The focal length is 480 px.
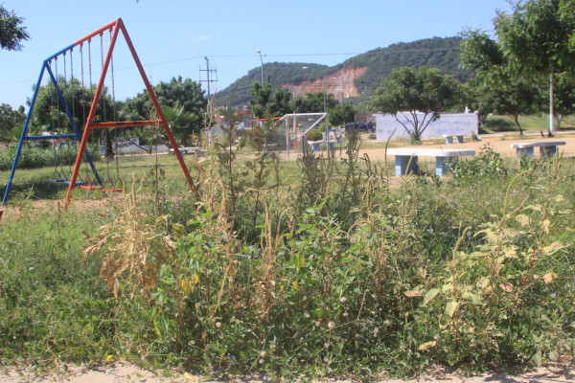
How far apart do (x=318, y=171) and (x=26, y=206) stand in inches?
125

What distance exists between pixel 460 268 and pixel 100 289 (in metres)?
2.34

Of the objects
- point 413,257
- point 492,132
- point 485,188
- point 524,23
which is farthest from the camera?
point 492,132

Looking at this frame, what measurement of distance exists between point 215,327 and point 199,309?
0.13 metres

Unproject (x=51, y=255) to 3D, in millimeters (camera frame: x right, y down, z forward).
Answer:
(-1754, 473, 3547)

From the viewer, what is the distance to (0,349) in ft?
9.15

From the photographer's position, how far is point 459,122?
47156mm

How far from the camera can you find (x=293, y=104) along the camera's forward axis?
62.5 m

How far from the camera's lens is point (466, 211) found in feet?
15.1

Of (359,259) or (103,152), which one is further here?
(103,152)

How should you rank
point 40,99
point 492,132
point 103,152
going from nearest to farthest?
point 40,99 → point 103,152 → point 492,132

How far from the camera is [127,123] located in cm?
695

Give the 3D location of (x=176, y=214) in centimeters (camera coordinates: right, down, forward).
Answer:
(-105, 21, 452)

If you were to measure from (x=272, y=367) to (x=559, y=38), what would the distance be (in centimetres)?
1232

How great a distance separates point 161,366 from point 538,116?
217 feet

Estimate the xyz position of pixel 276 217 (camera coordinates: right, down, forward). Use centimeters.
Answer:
(-10, 23, 418)

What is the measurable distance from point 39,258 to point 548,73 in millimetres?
13443

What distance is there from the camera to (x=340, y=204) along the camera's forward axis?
4141 mm

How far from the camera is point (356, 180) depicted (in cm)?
420

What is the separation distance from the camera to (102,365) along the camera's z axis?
8.73 ft

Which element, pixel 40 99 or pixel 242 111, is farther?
pixel 40 99

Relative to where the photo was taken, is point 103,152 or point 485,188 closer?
point 485,188

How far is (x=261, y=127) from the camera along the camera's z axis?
3.86 metres
